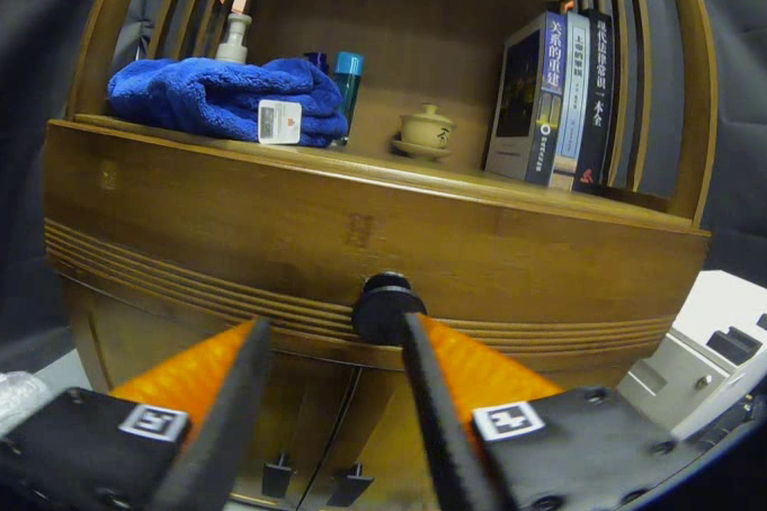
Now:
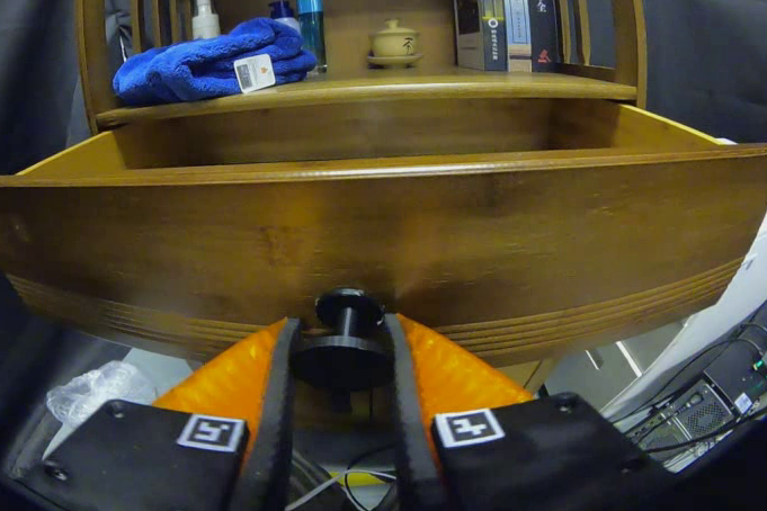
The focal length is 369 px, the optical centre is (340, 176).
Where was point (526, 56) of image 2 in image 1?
[569, 173]
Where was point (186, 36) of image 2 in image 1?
[209, 59]
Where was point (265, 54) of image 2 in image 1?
[297, 103]
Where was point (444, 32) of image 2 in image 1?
[479, 131]
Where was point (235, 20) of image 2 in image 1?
[271, 57]
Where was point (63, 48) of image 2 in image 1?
[77, 40]
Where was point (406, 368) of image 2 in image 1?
on the gripper
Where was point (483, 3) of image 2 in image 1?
[540, 105]
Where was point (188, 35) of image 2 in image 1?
[209, 62]
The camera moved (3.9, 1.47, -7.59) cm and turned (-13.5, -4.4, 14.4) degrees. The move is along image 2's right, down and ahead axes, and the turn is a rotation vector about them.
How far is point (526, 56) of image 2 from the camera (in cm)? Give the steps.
In image 1: (569, 173)
Lens distortion: too large to triangulate
Estimated depth ≈ 42.6 cm
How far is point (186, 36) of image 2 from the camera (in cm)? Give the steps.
In image 1: (209, 59)
Lens distortion: too large to triangulate
Estimated depth ≈ 52.0 cm
